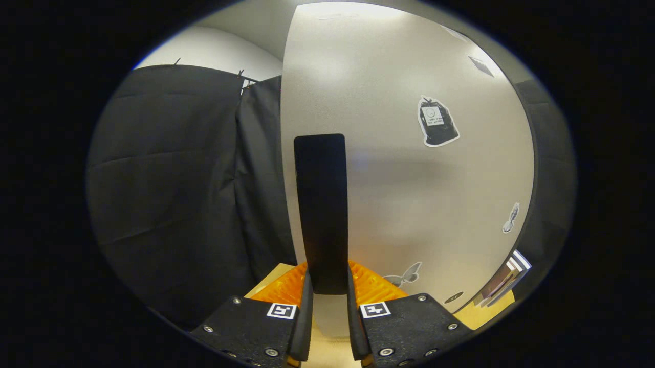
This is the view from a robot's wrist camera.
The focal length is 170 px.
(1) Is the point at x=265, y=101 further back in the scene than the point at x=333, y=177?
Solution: yes
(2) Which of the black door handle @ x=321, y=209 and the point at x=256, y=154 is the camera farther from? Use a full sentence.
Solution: Of the black door handle @ x=321, y=209 and the point at x=256, y=154, the one farther from the camera is the point at x=256, y=154.
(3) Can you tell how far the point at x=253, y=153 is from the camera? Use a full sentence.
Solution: The distance between the camera and the point at x=253, y=153 comes out to 34.0in.
